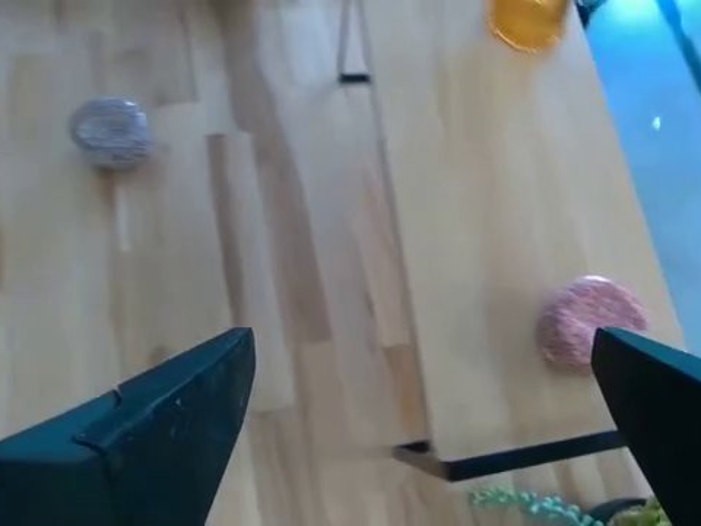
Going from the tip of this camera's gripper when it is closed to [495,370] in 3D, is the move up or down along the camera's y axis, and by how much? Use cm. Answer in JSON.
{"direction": "down", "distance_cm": 5.1}

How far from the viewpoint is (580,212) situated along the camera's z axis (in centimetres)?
33.7

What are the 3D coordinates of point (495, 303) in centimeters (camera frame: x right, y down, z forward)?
(9.8, 2.7, 31.1)

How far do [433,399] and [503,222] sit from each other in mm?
134

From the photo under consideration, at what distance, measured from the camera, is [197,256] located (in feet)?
1.496

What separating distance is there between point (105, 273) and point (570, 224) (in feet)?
1.309

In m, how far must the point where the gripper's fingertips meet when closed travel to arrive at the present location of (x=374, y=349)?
0.340

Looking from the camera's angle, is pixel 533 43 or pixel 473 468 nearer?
pixel 473 468

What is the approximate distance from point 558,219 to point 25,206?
1.534ft

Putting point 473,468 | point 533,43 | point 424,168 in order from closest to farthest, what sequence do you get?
point 473,468 → point 424,168 → point 533,43

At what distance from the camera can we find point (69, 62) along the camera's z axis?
0.505m

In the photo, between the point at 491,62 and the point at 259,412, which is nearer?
the point at 491,62

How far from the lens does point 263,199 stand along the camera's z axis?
0.479 metres

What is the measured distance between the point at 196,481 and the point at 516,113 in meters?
0.354

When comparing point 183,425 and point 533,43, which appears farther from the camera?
point 533,43

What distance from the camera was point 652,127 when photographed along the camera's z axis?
163.2cm

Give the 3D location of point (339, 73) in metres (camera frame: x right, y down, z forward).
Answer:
(-0.011, -0.212, 0.531)

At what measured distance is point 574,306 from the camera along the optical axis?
273mm

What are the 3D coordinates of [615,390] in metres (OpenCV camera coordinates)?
(0.055, 0.027, 0.093)

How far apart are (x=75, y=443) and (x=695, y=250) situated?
188.0 cm

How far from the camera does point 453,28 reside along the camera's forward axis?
0.380 metres

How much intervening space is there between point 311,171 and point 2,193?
28.5cm

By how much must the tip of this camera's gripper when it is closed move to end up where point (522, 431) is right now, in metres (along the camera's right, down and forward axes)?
(0.088, 0.088, 0.179)

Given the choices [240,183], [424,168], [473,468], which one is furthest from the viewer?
[240,183]

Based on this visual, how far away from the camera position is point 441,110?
355mm

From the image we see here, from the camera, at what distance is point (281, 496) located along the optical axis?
1.313 feet

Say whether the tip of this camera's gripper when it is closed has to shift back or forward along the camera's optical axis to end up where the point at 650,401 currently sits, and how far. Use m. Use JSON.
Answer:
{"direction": "back", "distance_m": 0.026}
